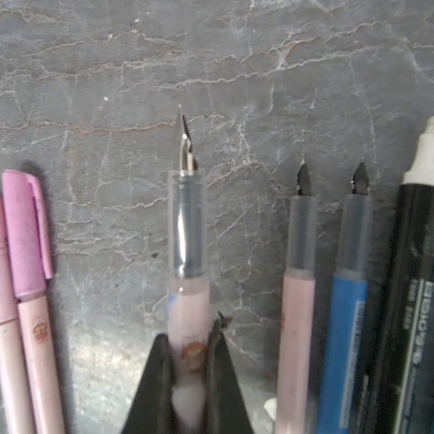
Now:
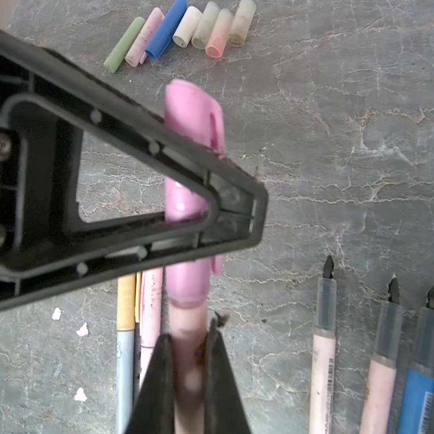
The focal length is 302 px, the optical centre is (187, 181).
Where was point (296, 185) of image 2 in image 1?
[183, 65]
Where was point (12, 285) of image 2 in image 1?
moved
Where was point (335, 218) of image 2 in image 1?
[235, 101]
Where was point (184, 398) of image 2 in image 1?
on the gripper
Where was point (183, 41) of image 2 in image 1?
out of view
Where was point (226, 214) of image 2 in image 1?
moved
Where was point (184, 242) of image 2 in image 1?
moved
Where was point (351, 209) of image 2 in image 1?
[254, 85]
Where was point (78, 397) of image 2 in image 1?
out of view
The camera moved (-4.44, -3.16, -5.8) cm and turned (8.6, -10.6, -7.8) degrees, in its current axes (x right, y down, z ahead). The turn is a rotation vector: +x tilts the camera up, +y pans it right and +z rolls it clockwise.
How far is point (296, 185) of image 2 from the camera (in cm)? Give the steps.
Same point in image 1: (183, 65)
Lens distortion: small, but non-square pixels can throw off triangulation
Depth by eye ≈ 21.0 cm
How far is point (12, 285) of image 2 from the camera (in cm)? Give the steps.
Same point in image 1: it moved, so can't triangulate
Depth by eye ≈ 7.7 cm
